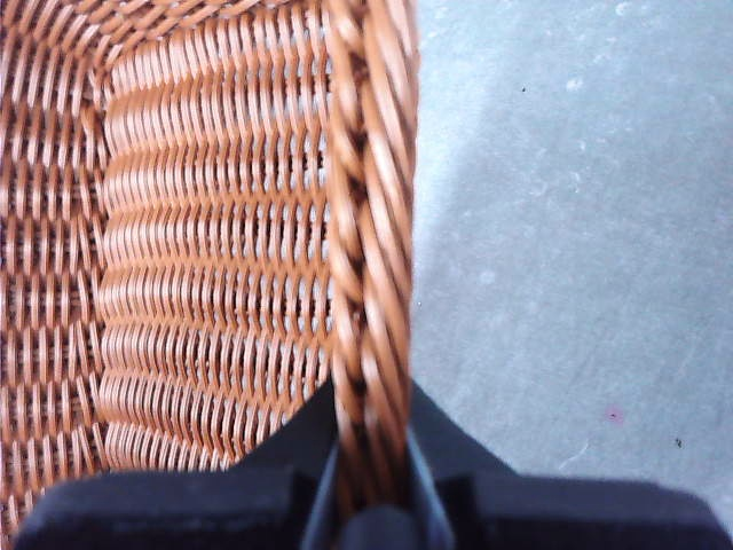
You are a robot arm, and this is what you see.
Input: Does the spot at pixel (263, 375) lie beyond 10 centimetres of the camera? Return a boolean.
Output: True
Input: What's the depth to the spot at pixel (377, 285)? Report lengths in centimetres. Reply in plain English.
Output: Roughly 8.9 centimetres.
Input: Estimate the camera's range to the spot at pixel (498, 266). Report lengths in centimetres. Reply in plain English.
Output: Around 38.6 centimetres.
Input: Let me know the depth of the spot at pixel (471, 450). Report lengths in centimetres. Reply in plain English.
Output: Roughly 8.8 centimetres.
